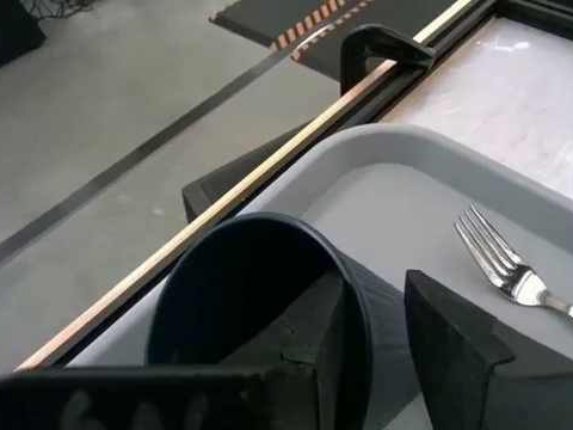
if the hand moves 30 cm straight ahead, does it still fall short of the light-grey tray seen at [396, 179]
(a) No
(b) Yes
a
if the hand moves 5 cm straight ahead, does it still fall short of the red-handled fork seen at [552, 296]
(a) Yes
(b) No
a
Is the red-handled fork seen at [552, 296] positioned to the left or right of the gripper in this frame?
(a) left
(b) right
b
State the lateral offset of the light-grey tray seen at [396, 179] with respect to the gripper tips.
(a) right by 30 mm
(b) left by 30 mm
a
